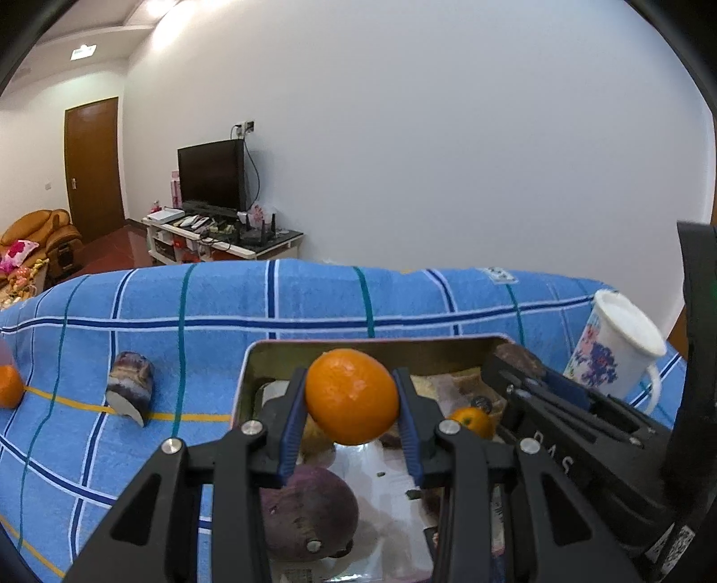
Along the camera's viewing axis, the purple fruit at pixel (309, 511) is 8.7 centimeters out.
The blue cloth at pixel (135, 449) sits 12.9 centimeters from the camera.
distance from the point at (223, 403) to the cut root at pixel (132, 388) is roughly 7.1 centimeters
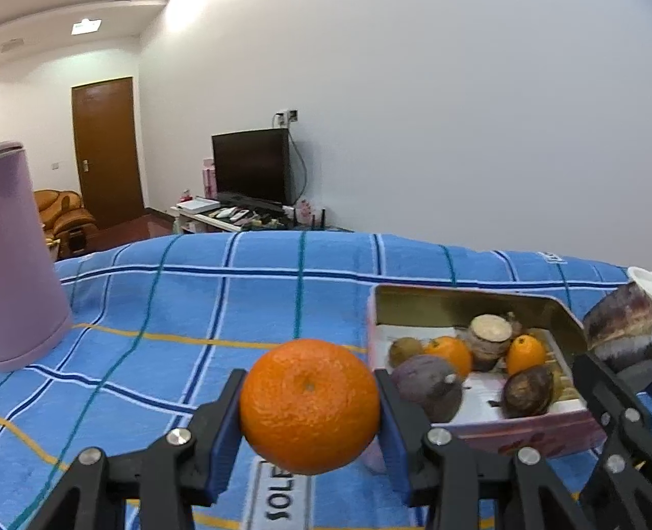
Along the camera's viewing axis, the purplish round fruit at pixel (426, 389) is 16.0 centimeters out.
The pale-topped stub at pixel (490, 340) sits 21.5 centimeters from the camera.
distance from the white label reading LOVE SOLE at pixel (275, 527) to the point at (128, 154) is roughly 463.3 centimeters
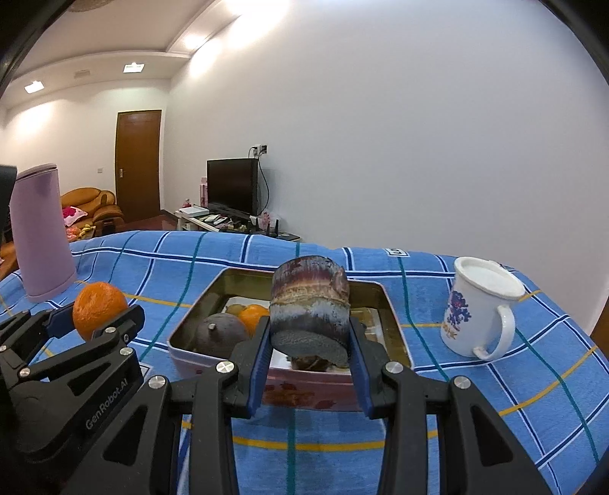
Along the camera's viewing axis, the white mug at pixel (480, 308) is 18.9 centimeters out.
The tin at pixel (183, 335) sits 18.5 centimeters from the camera.
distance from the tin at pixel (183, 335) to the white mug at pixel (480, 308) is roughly 29.3 centimeters
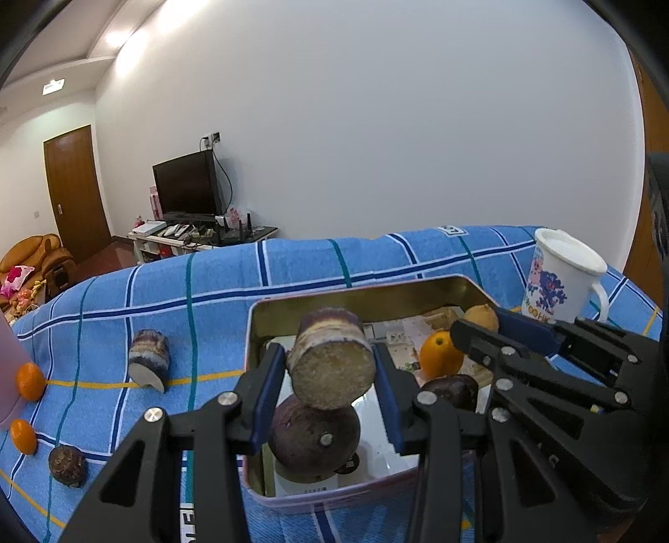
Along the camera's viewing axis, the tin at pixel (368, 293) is 21.5 centimeters out.
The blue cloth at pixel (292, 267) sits 24.5 centimeters from the camera.
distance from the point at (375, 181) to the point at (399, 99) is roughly 42.1 centimeters
